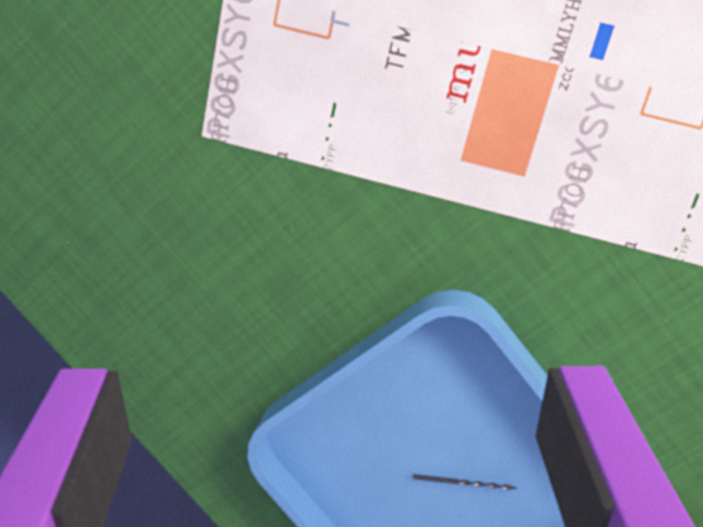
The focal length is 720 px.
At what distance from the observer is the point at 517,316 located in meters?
0.387

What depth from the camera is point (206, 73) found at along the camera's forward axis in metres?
0.376

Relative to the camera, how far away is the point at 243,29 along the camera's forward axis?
1.201 feet

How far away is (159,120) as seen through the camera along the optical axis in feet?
1.271

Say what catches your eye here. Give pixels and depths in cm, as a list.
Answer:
- tray (420, 429): 41.2 cm

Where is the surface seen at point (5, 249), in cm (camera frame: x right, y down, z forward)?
(-20.3, -0.8, 42.6)

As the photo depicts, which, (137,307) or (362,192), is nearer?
(362,192)

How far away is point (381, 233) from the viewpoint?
38.6 centimetres

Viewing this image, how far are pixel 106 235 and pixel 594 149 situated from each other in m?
0.268

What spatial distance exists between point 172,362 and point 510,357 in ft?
0.646

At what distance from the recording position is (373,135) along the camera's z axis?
0.371 metres

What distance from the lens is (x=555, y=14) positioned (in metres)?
0.341

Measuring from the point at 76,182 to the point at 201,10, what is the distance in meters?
0.120

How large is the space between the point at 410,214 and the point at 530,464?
0.158 meters

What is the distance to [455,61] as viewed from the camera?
354mm

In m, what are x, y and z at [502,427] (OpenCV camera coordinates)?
(0.084, 0.092, 0.404)
